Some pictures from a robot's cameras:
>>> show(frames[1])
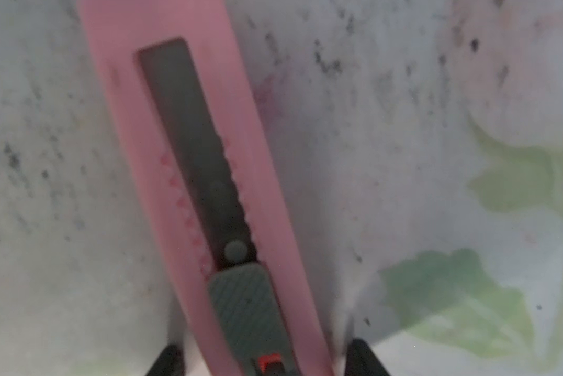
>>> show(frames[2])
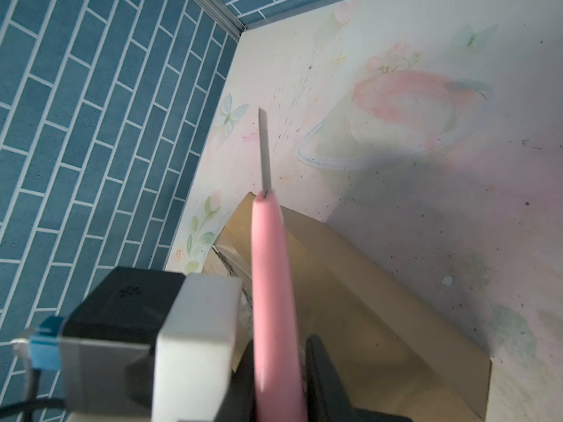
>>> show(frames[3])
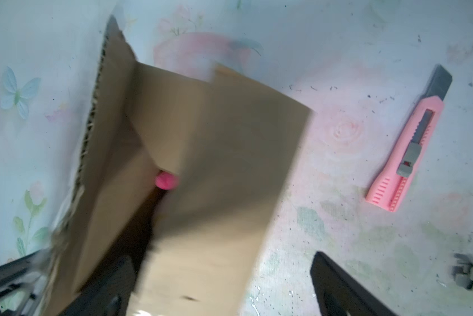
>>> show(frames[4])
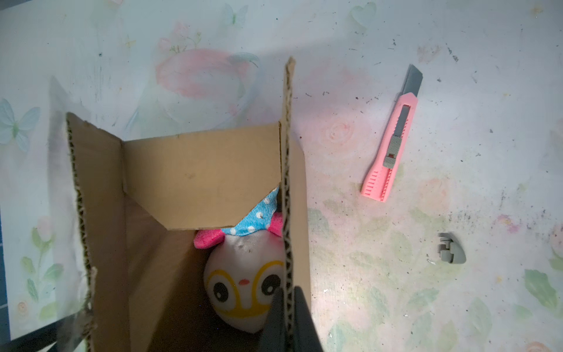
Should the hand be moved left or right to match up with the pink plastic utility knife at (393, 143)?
right
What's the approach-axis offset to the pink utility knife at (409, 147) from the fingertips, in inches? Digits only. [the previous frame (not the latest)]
5.9
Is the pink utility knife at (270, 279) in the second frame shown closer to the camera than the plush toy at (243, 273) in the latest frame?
Yes.
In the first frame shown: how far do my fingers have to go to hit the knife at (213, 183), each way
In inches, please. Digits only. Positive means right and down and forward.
[-0.4, -1.9, 0.2]
